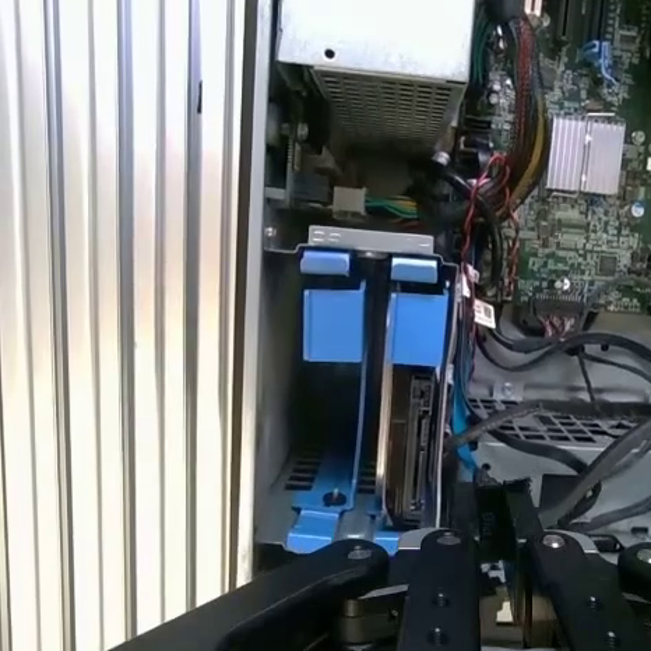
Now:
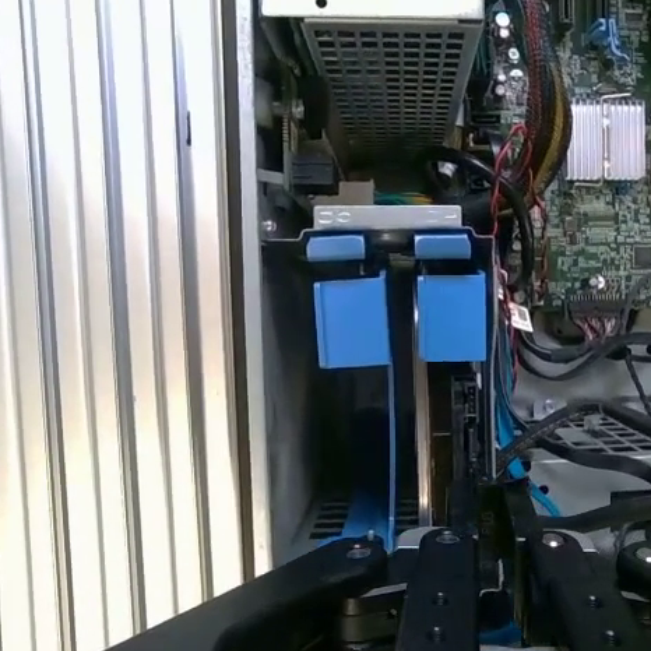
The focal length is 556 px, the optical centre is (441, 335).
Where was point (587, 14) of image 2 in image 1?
[584, 31]
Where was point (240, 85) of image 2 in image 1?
[255, 122]
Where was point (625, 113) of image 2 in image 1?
[606, 132]
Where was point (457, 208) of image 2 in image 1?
[430, 238]
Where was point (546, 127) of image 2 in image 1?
[527, 151]
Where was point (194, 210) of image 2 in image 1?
[200, 178]
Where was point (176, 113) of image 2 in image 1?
[188, 84]
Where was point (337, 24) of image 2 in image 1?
[342, 73]
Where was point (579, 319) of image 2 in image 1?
[542, 316]
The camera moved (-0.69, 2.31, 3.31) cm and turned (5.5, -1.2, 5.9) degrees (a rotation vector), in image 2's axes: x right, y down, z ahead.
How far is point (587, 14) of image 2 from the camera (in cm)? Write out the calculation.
Same point in image 1: (584, 31)
Lens distortion: small
With the camera's turn undone = (584, 31) rotated by (-5.5, 1.2, -5.9) degrees = (561, 83)
Disparity in y = 83 - 14 = 69 px
Pixels from centre = 83 - 335 = -252 px
Depth = (focal length * move down - pixels from centre * move ahead) / disparity = (556 * 2.31 - (-252) * 3.31) / 69 = (1284.36 - (-834.12)) / 69 = 2118.48 / 69 = 30.7 cm
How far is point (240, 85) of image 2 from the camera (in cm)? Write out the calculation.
Same point in image 1: (255, 122)
Lens distortion: small
With the camera's turn undone = (255, 122) rotated by (-5.5, 1.2, -5.9) degrees = (256, 201)
Disparity in y = 201 - 85 = 116 px
Pixels from centre = 201 - 335 = -134 px
Depth = (focal length * move down - pixels from centre * move ahead) / disparity = (556 * 2.31 - (-134) * 3.31) / 116 = (1284.36 - (-443.54)) / 116 = 1727.9 / 116 = 14.9 cm
